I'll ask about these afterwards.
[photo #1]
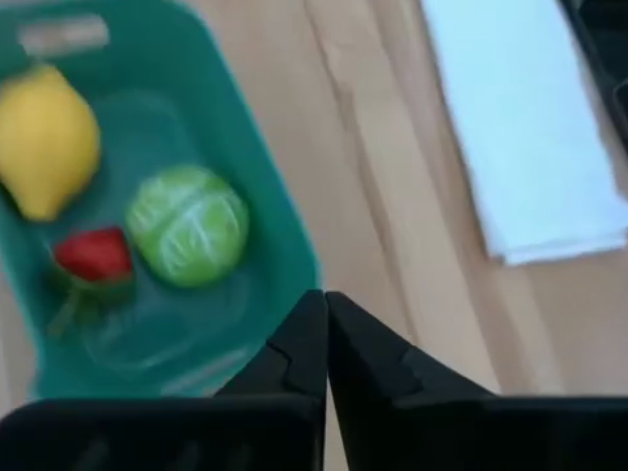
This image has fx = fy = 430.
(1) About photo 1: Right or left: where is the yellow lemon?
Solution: left
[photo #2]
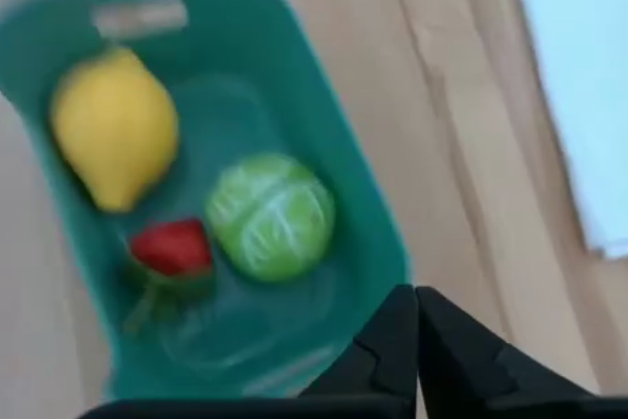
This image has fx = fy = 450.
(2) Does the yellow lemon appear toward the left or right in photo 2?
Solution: left
